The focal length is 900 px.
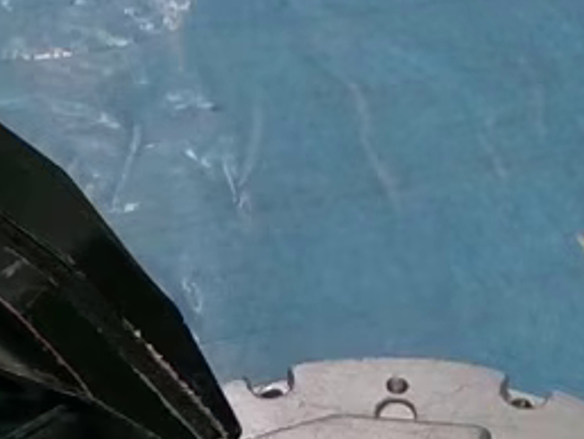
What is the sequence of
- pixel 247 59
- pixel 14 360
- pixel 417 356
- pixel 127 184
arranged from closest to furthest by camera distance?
pixel 14 360
pixel 417 356
pixel 127 184
pixel 247 59

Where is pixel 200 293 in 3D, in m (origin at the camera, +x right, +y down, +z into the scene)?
(-0.018, 0.015, 0.180)

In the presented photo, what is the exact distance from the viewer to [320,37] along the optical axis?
253mm

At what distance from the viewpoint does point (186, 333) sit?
107mm

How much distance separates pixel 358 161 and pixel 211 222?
3.9cm

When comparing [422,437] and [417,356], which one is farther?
[417,356]

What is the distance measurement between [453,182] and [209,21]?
92 mm

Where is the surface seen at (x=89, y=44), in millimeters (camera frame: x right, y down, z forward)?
(-55, -47, 249)

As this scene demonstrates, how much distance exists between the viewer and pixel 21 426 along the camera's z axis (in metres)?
0.085

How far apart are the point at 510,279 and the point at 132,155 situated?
0.092m

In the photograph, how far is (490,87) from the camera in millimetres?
236

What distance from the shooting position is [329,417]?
0.102 m

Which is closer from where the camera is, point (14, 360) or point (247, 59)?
point (14, 360)

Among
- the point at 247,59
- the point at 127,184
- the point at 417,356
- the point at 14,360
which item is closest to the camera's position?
the point at 14,360

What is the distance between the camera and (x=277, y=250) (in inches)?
7.47

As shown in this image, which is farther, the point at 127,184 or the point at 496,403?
the point at 127,184

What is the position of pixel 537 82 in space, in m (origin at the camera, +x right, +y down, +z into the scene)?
(0.064, -0.035, 0.238)

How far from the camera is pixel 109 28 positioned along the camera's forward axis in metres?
0.256

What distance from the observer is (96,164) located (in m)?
0.211

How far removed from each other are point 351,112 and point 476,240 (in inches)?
2.06

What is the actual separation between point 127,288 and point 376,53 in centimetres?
15.6

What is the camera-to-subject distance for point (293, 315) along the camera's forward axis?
17.6 centimetres
